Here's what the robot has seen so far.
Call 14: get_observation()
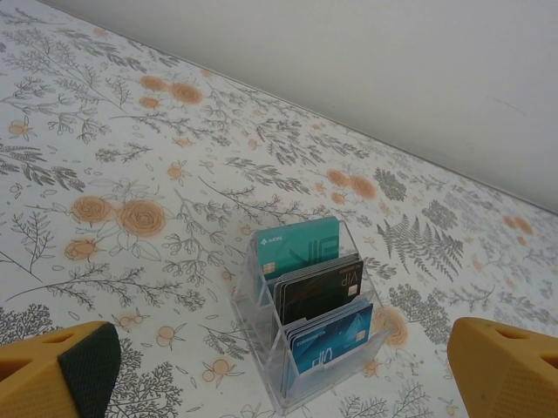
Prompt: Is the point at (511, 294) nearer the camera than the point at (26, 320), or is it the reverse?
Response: The point at (26, 320).

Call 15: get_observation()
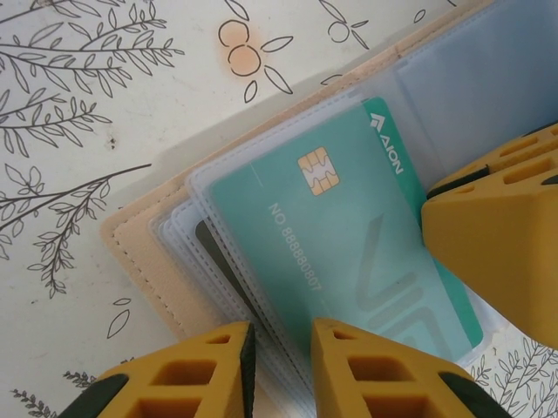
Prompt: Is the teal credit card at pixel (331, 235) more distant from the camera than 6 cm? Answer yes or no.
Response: Yes.

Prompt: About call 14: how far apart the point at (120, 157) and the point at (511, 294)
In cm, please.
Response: 52.3 cm.

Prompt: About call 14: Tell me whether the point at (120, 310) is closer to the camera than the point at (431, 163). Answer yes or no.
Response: Yes.

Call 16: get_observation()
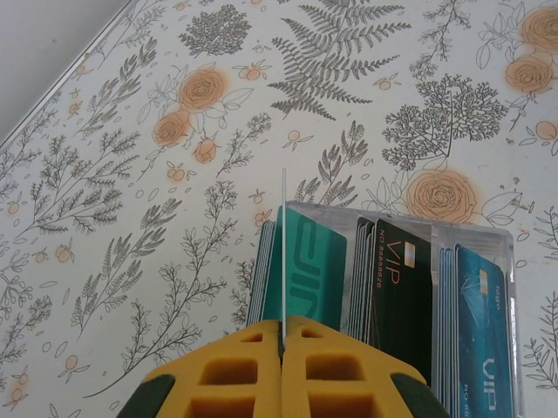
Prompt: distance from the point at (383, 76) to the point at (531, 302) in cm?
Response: 16.9 cm.

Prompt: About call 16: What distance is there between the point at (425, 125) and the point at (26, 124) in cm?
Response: 32.9 cm.

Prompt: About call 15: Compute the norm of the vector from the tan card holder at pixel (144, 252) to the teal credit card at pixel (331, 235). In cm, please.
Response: 5.3 cm.

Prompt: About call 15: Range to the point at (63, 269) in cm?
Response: 9.2 cm.

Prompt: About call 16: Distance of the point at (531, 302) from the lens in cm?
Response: 18.0 cm.

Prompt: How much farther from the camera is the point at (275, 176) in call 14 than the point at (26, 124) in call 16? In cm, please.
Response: 11.1 cm.

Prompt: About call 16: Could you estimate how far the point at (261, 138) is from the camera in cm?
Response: 24.7 cm.

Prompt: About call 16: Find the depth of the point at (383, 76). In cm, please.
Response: 24.5 cm.

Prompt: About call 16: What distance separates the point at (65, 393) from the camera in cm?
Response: 21.3 cm.

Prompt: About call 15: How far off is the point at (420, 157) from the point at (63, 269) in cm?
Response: 11.1 cm.

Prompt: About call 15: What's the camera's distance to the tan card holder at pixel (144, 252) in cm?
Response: 9.7 cm.

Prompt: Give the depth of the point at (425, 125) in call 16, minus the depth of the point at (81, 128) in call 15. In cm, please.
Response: 13.4 cm.

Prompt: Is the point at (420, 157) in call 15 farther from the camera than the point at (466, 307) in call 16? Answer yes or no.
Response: No.

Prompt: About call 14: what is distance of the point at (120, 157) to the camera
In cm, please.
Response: 33.4 cm.

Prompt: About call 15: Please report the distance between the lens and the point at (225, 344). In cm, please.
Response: 7.5 cm.

